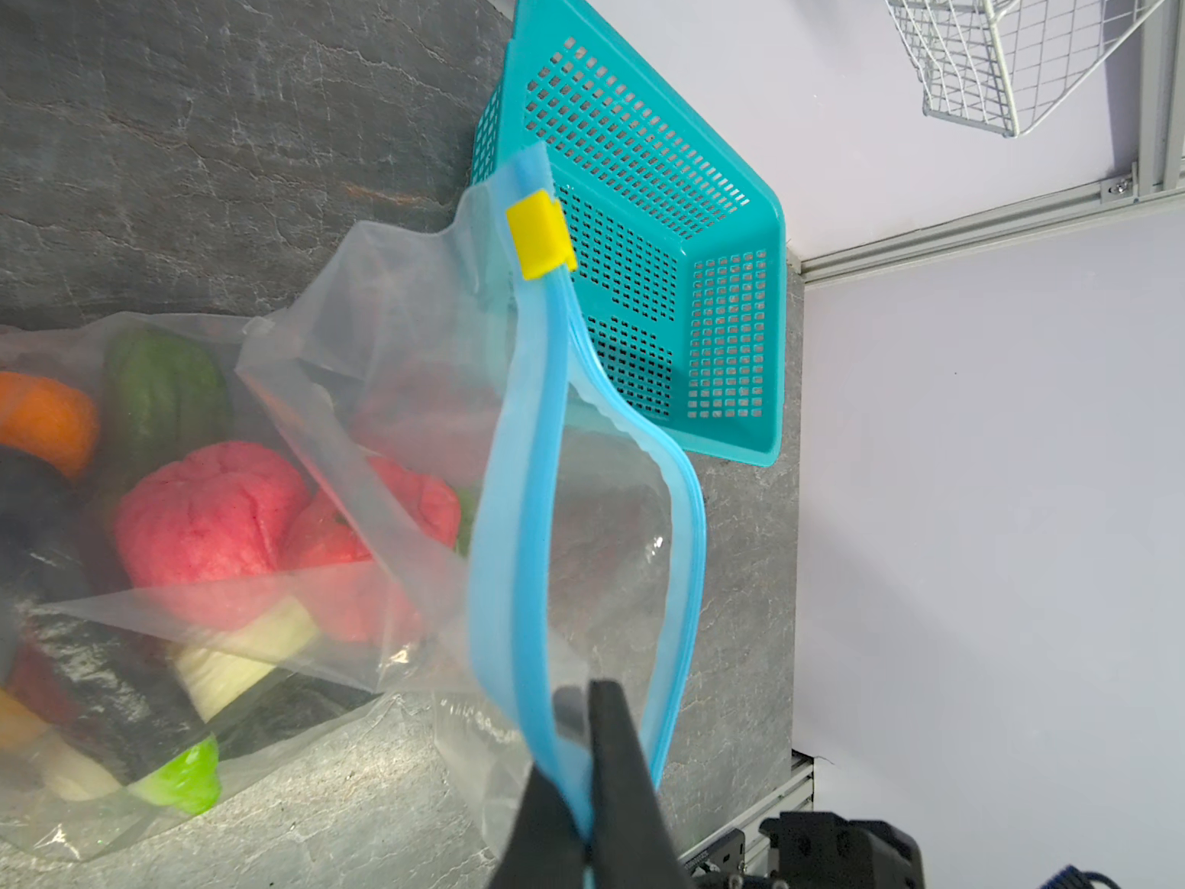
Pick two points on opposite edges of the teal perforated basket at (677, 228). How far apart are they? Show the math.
Physical size ≈ 37.9 cm
Edges: (514, 31), (781, 414)
Size in pixels = √((781 − 514)² + (414 − 31)²) = 467 px
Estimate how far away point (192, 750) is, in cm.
23.5
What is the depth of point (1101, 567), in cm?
59.0
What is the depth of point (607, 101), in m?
0.401
